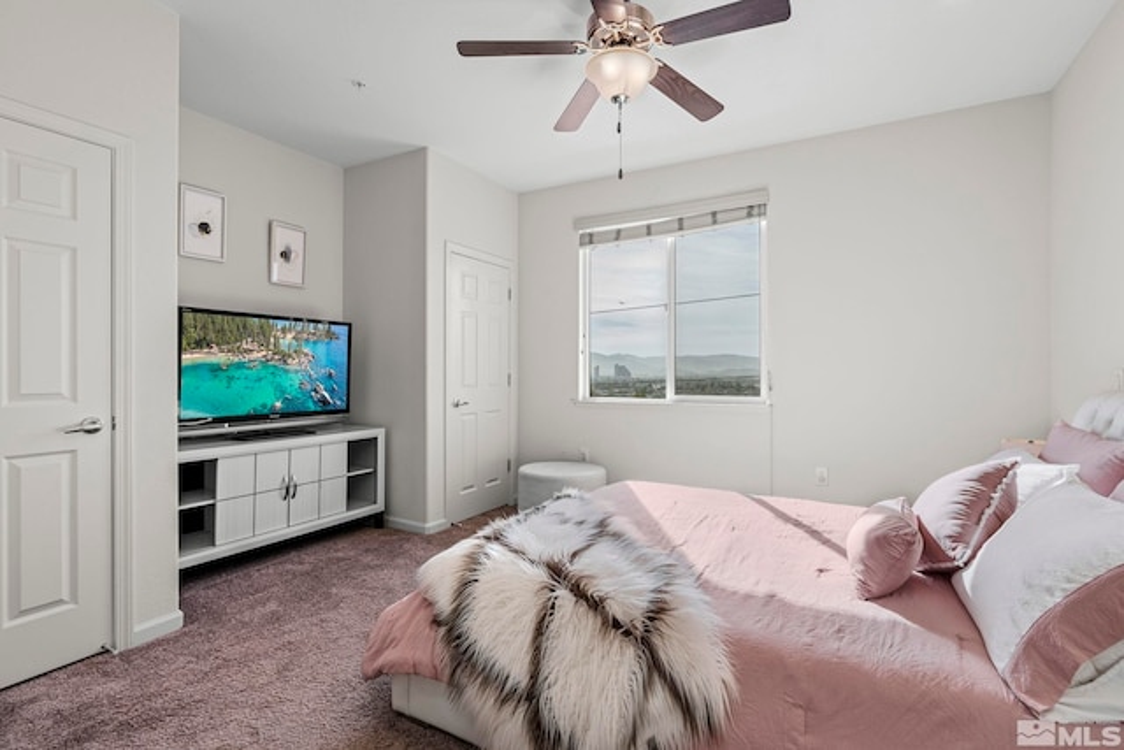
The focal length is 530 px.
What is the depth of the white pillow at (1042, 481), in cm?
171.5
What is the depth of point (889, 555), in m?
1.482
